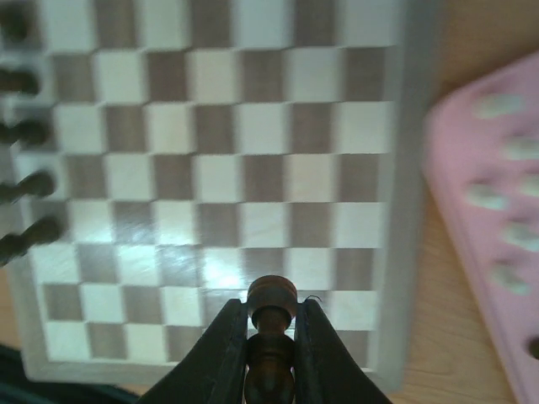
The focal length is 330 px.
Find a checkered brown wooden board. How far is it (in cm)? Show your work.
Position in the image: (216, 155)
Endpoints: (57, 183), (383, 183)
Span in pixels = 383 - 57 = 326 px
Actual span ≈ 21.1 cm
Depth = focal length × actual span / span in pixels = 330 × 21.1 / 326 = 21.4 cm
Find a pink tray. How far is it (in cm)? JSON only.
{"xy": [465, 143], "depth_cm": 20.5}
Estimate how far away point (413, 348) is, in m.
0.26
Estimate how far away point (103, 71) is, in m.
0.20
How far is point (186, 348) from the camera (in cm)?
23.8
